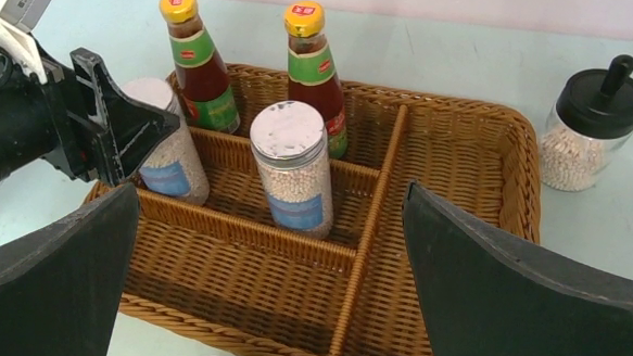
[INFO] forward gripper travel left to the wicker tray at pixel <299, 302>: 3.0 inches
[INFO] fingertips to the bottle at pixel <203, 78> along approach axis: 10.2 inches
[INFO] left or right from the jaws to the wicker tray: Right
[INFO] the bottle at pixel <203, 78> offset left or right of the fingertips: Left 2.6 inches
